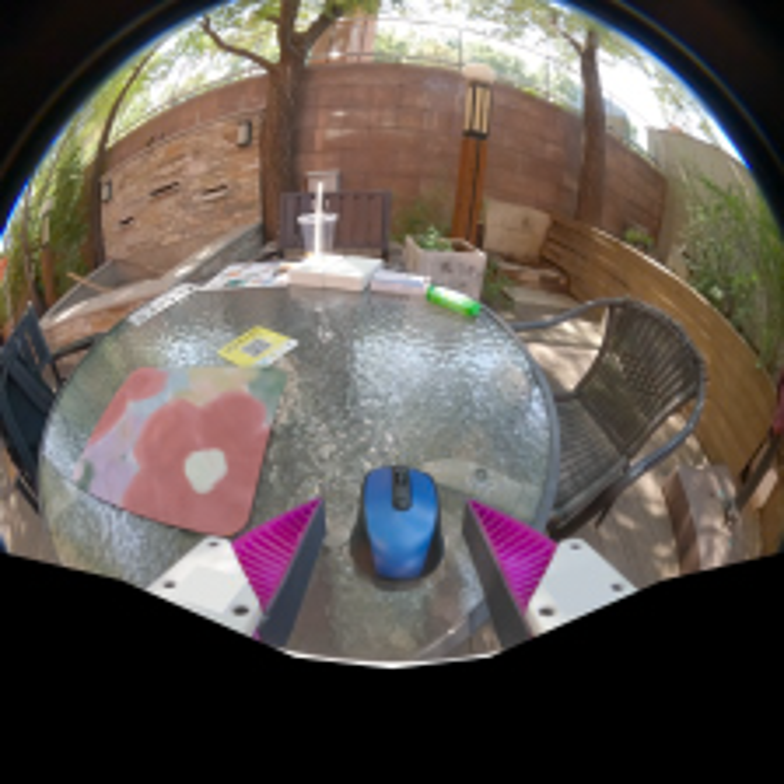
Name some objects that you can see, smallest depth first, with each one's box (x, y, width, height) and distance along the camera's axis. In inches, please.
1. blue computer mouse: [350, 466, 94, 115]; 6.9 in
2. floral mouse pad: [74, 368, 213, 168]; 9.5 in
3. yellow card: [220, 326, 78, 42]; 14.6 in
4. green bottle: [427, 287, 56, 28]; 18.8 in
5. white box: [287, 256, 95, 34]; 20.4 in
6. clear plastic cup: [298, 214, 38, 42]; 22.6 in
7. black chair: [511, 298, 193, 241]; 25.3 in
8. white planter box: [402, 234, 84, 67]; 66.4 in

